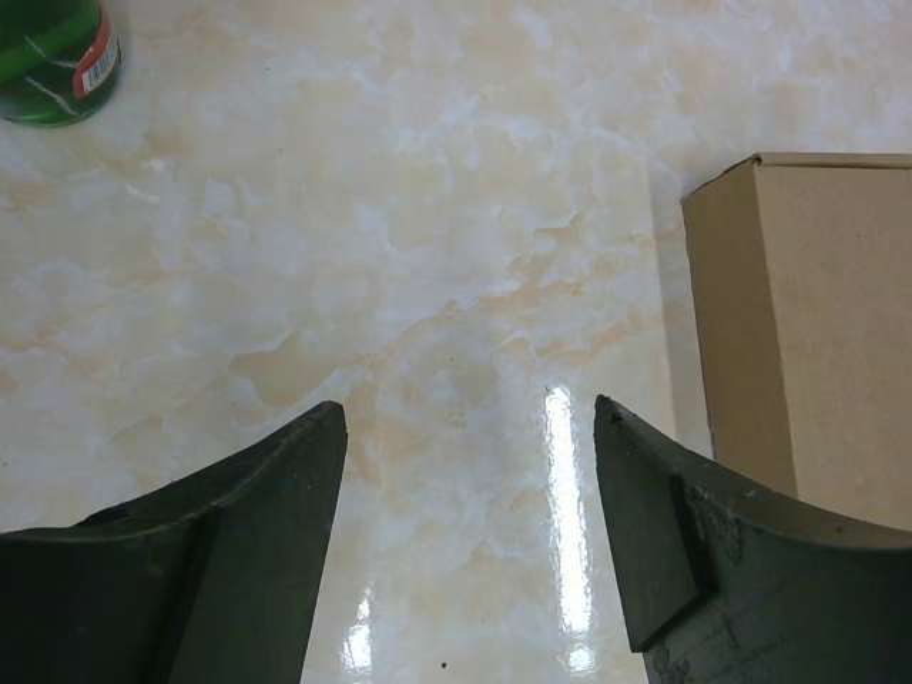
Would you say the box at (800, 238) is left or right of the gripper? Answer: right
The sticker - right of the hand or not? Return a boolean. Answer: False
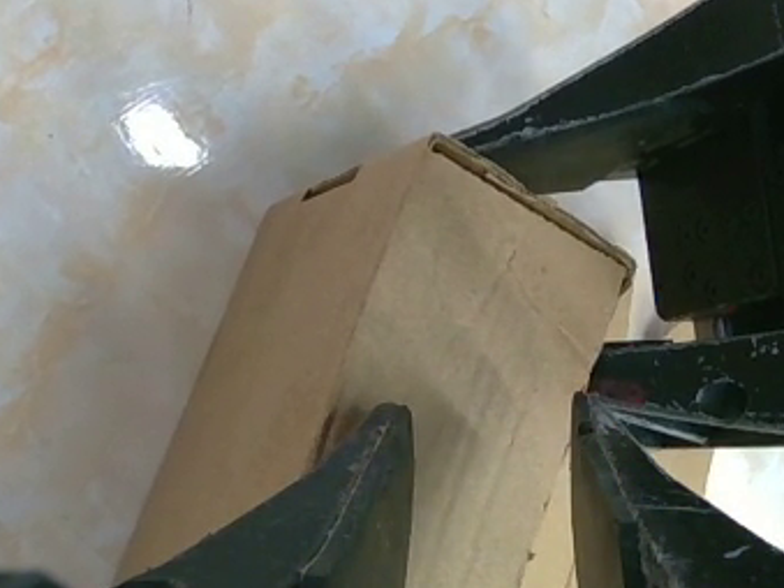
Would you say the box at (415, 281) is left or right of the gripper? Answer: left
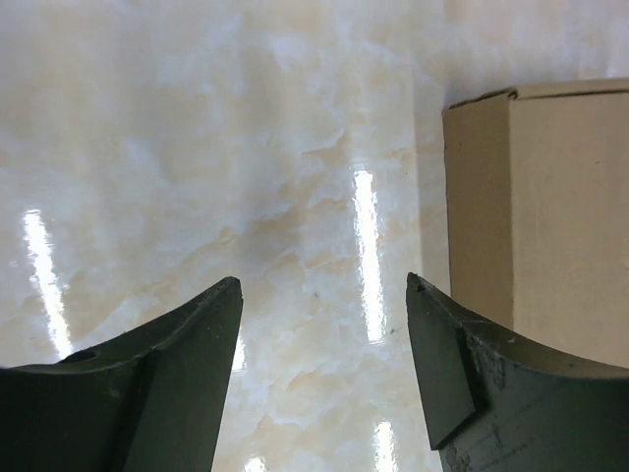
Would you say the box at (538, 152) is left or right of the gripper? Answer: right
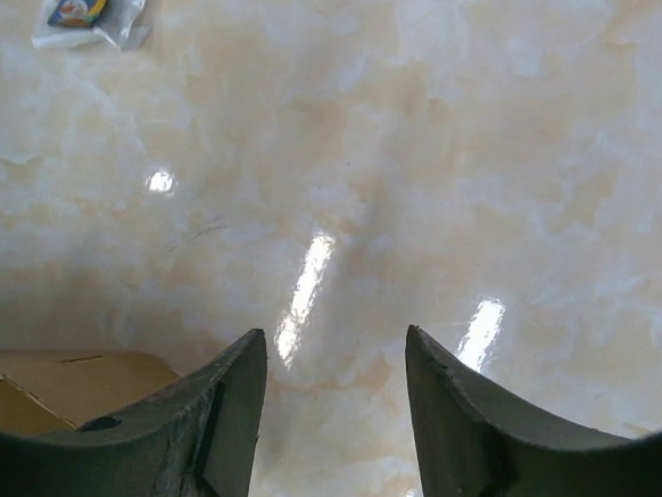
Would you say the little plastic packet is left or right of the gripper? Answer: left
